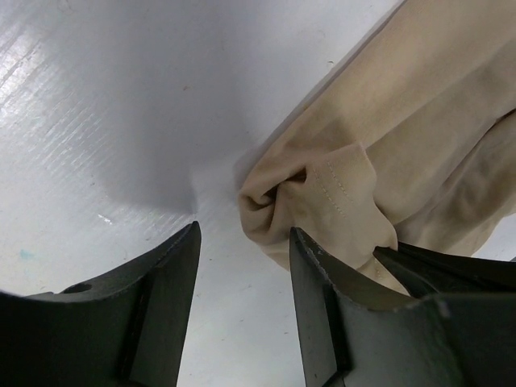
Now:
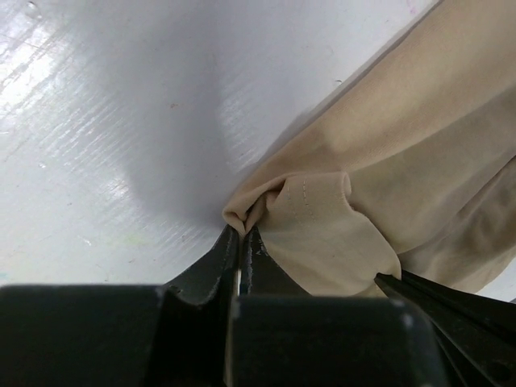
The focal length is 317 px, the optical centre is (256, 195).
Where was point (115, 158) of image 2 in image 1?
[134, 139]
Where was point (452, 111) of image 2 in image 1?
[434, 87]
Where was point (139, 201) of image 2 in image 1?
[155, 179]
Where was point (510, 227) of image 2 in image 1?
[493, 197]
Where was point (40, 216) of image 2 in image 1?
[66, 196]
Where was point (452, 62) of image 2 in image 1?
[431, 42]
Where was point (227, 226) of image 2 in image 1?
moved
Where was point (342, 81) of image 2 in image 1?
[334, 63]
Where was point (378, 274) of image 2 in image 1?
[376, 247]
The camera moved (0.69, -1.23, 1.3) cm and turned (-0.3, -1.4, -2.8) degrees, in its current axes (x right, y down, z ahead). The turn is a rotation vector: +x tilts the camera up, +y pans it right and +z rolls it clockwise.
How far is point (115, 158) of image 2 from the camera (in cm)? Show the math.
In image 1: (134, 139)
Lens distortion: small
Corrected for the turn = (134, 139) rotated by (0.3, 1.4, 2.8) degrees = (146, 132)
Disparity in x = 146 - 115 = 31 px
Pixels from centre = 146 - 256 = -110 px
Depth = (focal length * move right - pixels from centre * move ahead) / disparity = (317 * 0.69 - (-110) * 1.3) / 31 = (218.73 - (-143)) / 31 = 361.73 / 31 = 11.7 cm
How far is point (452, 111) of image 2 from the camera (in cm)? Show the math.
In image 1: (434, 87)
Lens distortion: small
Corrected for the turn = (434, 87) rotated by (0.3, 1.4, 2.8) degrees = (450, 93)
Disparity in y = 93 - 111 = -18 px
Pixels from centre = 93 - 195 = -102 px
Depth = (focal length * move down - pixels from centre * move ahead) / disparity = (317 * (-1.23) - (-102) * 1.3) / (-18) = (-389.91 - (-132.6)) / (-18) = -257.31 / (-18) = 14.3 cm
